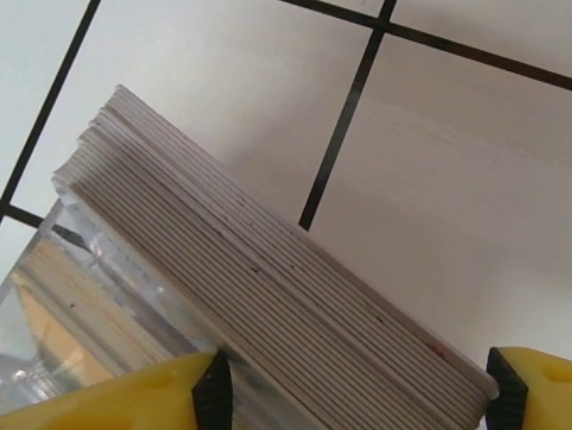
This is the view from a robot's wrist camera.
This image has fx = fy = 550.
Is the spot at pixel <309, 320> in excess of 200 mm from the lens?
no
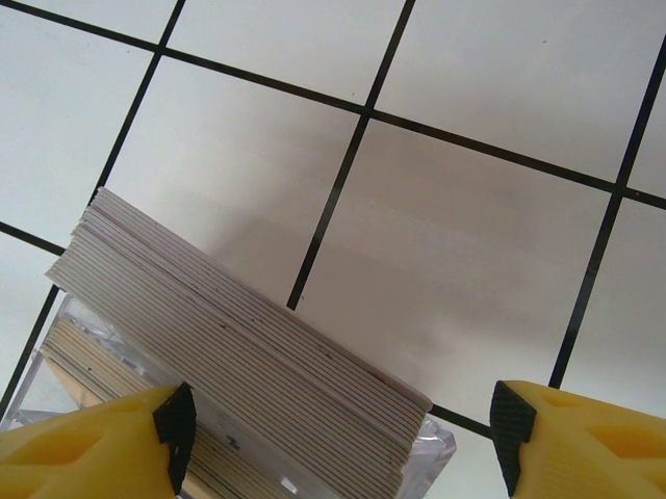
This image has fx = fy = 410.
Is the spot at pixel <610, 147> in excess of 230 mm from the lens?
no
